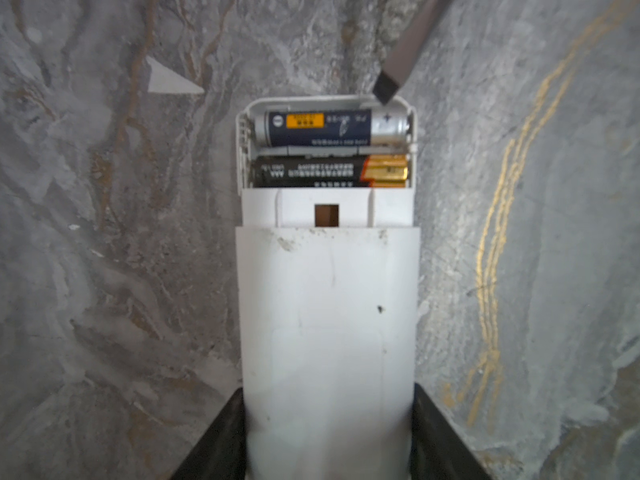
**Estimate how far the white plastic remote control @ (327, 323) lies from the slim dark-blue cylindrical battery @ (320, 127) in the physical scene. Report lengths in metres. Reply in plain English.**
The segment joining the slim dark-blue cylindrical battery @ (320, 127) and the white plastic remote control @ (327, 323) has a length of 0.052 metres.

**Estimate how far point (55, 64) lies from the black gold-tipped cylindrical battery @ (311, 171) in the physical scene. Report lengths in metres. Reply in plain English.**
The segment joining the black gold-tipped cylindrical battery @ (311, 171) and point (55, 64) has a length of 0.093 metres.

**Estimate how far point (425, 445) lies from point (603, 35) in the physical scene. Report lengths in metres. Reply in plain English.**
The segment joining point (603, 35) and point (425, 445) has a length of 0.119 metres.

**Estimate how far point (634, 172) lies from point (293, 334) in the physical scene. Report lengths in metres. Reply in plain English.**
The segment joining point (293, 334) and point (634, 172) has a length of 0.114 metres.

**Estimate how far point (222, 243) lies from point (234, 453) in the physical scene. Report lengths in metres. Reply in plain English.**
The segment joining point (234, 453) and point (222, 243) has a length of 0.061 metres.

**How far does the black gold-tipped cylindrical battery @ (311, 171) lie from the point of view of this shot, in metres? Reply in plain English.**
Looking through the camera, the black gold-tipped cylindrical battery @ (311, 171) is about 0.078 metres away.

**Let me know the depth of the white plastic remote control @ (327, 323). Report lengths in metres. Reply in plain English.**
The range from the camera to the white plastic remote control @ (327, 323) is 0.076 metres.

**How much distance separates the camera from the slim dark-blue cylindrical battery @ (320, 127), in metres? Reply in plain English.**
The distance from the camera to the slim dark-blue cylindrical battery @ (320, 127) is 0.077 metres.

